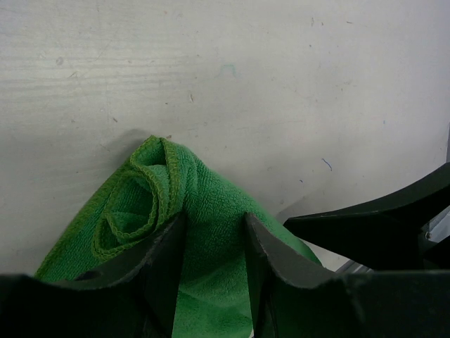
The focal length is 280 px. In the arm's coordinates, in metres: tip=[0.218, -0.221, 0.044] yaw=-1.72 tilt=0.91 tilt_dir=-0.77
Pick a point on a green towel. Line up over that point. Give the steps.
Green towel: at (163, 181)
Spot straight below the gripper: (214, 216)
Gap right in the image ≈ -0.027 m
Gap up in the image ≈ 0.021 m
Image right, in the arm's axes = (cos(yaw), sin(yaw)) = (cos(-1.72), sin(-1.72)) = (-0.149, -0.989)
Image up, in the arm's axes = (-sin(yaw), cos(yaw)) = (0.989, -0.149)
Move = gap right × image right + gap up × image up = -0.027 × (-0.149, -0.989) + 0.021 × (0.989, -0.149) = (0.025, 0.024) m
Target = tip + move = (0.218, -0.221) + (0.025, 0.024) = (0.243, -0.197) m
Distance to move = √(0.025² + 0.024²) = 0.035 m
Lined up already (within 0.02 m)? 0.035 ≥ 0.02, so no
